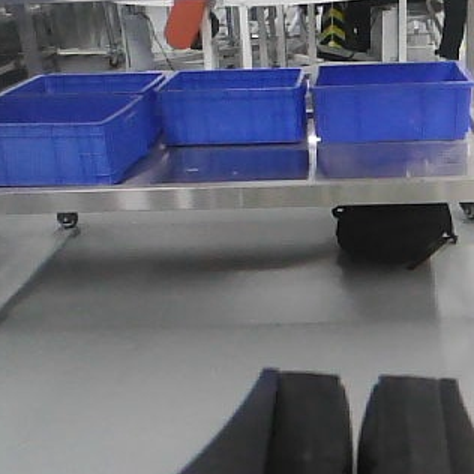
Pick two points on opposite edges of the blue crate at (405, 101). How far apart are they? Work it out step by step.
Actual size ≈ 42.2 cm
Endpoints: (316, 103), (470, 100)
Size in the image = √((470 − 316)² + (103 − 100)²) = 154 px
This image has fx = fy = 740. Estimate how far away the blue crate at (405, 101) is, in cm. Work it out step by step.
Distance from the camera = focal length × actual size / size in the image = 740 × 42.2 / 154 = 202.8 cm
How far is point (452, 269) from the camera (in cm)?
217.8
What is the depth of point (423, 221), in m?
2.13
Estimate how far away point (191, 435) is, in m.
1.52
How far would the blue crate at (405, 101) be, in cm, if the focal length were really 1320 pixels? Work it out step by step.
Distance from the camera = focal length × actual size / size in the image = 1320 × 42.2 / 154 = 361.7 cm
